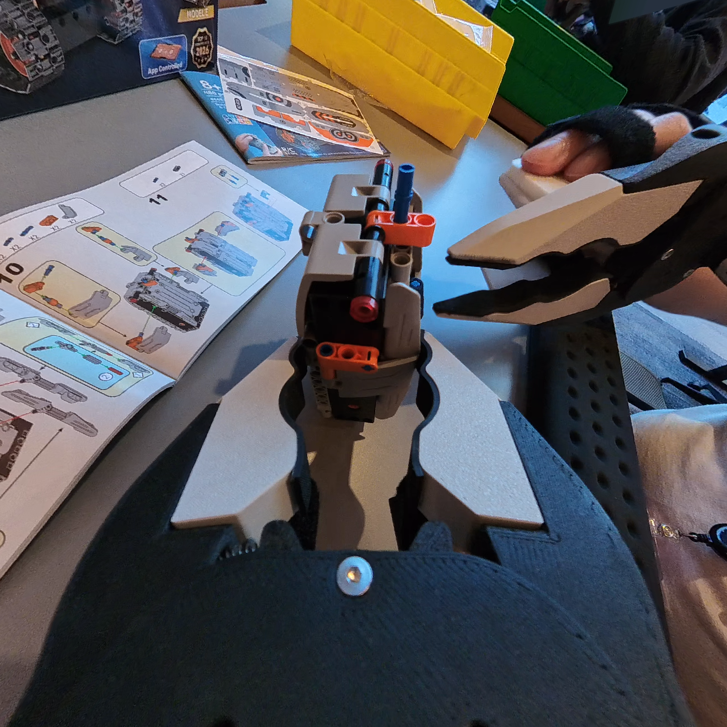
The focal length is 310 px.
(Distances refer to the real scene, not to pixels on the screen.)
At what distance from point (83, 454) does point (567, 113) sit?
868mm

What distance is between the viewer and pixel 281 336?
0.656 ft

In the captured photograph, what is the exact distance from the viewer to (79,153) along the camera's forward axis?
209mm

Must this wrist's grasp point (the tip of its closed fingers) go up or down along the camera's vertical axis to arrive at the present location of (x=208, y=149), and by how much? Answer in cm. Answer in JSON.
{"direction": "up", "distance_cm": 16.5}

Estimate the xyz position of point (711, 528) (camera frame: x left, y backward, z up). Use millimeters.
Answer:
(-288, -252, -137)

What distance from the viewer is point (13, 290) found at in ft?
0.50

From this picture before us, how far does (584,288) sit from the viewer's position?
0.16 meters

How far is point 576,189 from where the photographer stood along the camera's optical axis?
11.9 cm

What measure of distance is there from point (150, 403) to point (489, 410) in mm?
159

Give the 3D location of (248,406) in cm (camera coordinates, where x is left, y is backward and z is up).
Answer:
(3.4, -9.1, -1.3)

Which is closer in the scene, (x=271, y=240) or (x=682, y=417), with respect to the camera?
(x=271, y=240)

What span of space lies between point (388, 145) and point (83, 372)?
0.40 metres

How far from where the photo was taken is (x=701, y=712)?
0.817 feet

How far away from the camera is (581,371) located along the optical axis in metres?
0.27

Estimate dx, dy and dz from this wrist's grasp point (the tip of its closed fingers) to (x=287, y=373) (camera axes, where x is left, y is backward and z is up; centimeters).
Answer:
(2.6, 4.8, -1.8)

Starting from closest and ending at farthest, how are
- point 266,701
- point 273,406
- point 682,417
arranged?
point 266,701
point 273,406
point 682,417

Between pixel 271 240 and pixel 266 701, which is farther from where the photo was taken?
pixel 271 240

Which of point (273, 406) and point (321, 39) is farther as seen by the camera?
point (321, 39)

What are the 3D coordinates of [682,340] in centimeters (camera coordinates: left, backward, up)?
(-220.3, -210.4, 15.5)

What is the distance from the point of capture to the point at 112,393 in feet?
0.45

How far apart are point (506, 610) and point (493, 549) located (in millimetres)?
12

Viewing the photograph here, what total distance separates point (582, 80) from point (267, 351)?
764 millimetres

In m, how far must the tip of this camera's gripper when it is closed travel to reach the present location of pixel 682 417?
0.38

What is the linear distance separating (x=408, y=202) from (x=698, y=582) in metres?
0.38

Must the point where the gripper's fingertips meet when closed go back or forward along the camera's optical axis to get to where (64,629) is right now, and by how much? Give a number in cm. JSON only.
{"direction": "back", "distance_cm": 10.5}

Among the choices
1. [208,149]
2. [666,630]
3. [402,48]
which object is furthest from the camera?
[402,48]

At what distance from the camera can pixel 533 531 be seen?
0.06 meters
